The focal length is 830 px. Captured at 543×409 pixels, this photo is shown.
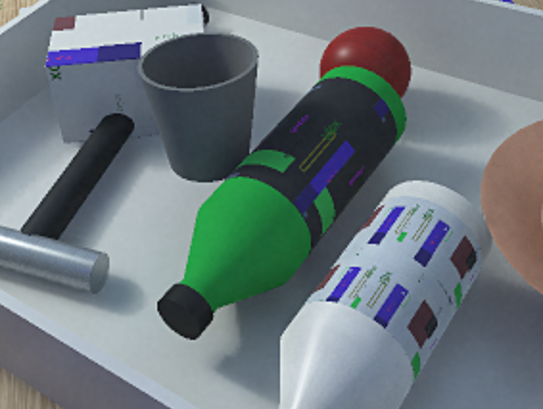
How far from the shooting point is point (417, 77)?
682mm

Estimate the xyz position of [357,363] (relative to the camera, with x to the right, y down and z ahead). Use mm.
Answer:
(40, 76, 418)

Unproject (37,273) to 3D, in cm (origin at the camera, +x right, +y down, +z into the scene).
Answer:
(-14.9, 4.4, 52.3)

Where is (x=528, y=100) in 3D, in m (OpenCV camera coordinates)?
(0.192, -0.079, 0.657)

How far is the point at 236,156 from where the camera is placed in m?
0.538

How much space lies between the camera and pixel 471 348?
1.633ft

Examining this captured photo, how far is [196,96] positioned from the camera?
49.1cm

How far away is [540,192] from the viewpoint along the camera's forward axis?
0.526 meters

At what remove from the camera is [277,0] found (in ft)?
2.377

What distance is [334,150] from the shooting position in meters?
0.528

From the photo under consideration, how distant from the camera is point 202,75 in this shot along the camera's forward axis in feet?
1.833

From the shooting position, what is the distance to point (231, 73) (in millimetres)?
552
